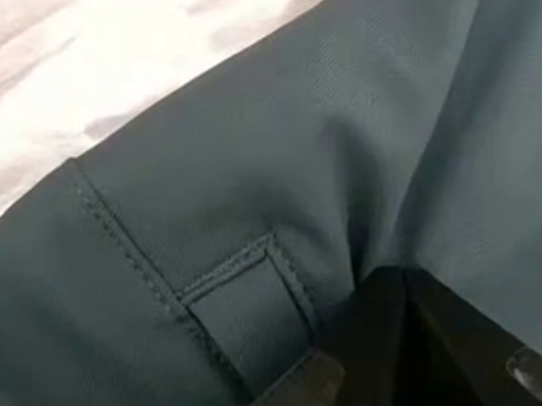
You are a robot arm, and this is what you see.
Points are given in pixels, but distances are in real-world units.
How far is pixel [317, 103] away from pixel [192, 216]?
2.8 cm

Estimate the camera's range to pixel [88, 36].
9.5 cm

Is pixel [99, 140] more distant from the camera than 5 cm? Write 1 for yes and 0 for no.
1

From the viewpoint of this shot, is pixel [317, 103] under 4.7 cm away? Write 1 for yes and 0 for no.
0

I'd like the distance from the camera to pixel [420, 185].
11.1 cm

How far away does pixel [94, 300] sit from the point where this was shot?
9.8 cm

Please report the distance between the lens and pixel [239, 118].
10.0 cm

